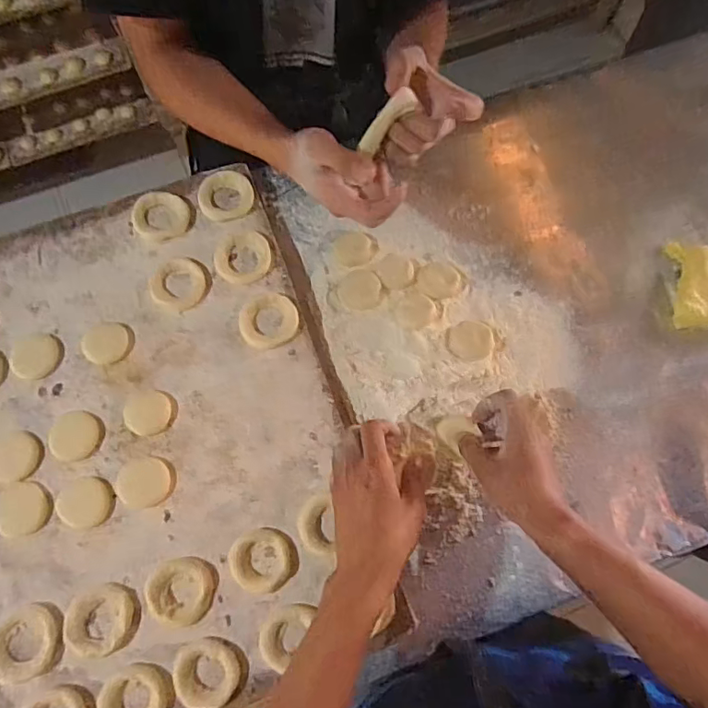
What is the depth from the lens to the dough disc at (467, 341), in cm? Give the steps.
Edge pixels: (446, 341), (495, 341)
Physical span across the line of sight: about 6.0 cm
Span in the image = 495 - 446 = 49 px
Focal length: about 530 px
Depth = focal length * physical span / span in the image = 530 * 6.0 / 49 = 64.9 cm
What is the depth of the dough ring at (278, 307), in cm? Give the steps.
Edge pixels: (238, 321), (300, 321)
Physical span across the line of sight: about 7.4 cm
Span in the image = 300 - 238 = 62 px
Depth = focal length * physical span / span in the image = 530 * 7.4 / 62 = 63.3 cm
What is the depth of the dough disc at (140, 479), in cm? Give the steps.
Edge pixels: (114, 482), (175, 482)
Physical span across the line of sight: about 6.7 cm
Span in the image = 175 - 114 = 61 px
Depth = focal length * physical span / span in the image = 530 * 6.7 / 61 = 58.2 cm
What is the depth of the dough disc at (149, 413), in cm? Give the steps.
Edge pixels: (122, 412), (176, 412)
Physical span across the line of sight: about 6.1 cm
Span in the image = 176 - 122 = 54 px
Depth = focal length * physical span / span in the image = 530 * 6.1 / 54 = 59.9 cm
